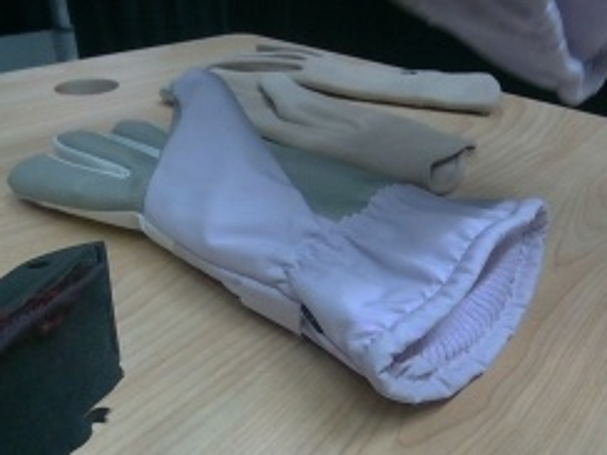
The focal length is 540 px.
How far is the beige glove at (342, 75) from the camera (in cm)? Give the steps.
Real size ~ 23.3 cm
Edge pixels: (226, 59), (499, 97)
Size in the image = sqrt((499 - 226)**2 + (97 - 59)**2) = 276 px
Distance from the camera = focal length * real size / size in the image = 540 * 23.3 / 276 = 45.6 cm
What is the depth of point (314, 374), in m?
0.179
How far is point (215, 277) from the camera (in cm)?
20.6
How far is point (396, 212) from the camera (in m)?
0.198
